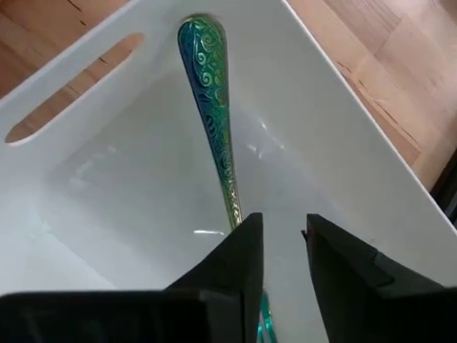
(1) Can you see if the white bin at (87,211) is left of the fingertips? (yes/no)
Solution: Yes
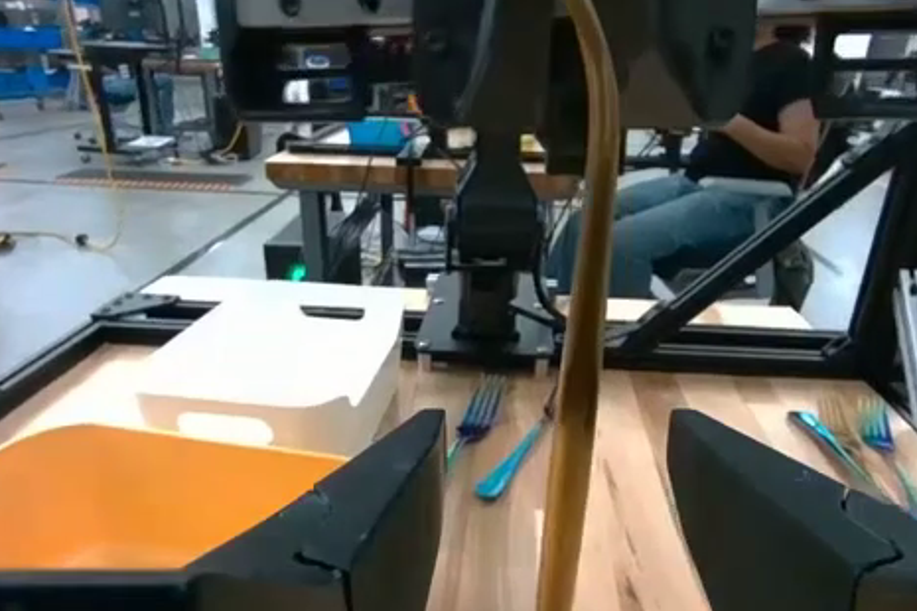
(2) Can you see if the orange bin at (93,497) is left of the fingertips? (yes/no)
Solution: Yes
